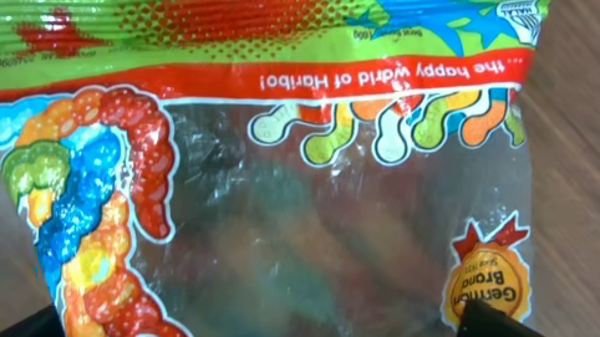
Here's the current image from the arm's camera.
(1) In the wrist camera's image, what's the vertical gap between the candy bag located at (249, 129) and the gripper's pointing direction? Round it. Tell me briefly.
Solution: A correction of 4 centimetres up.
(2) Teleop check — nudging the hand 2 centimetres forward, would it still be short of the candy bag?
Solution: Nope
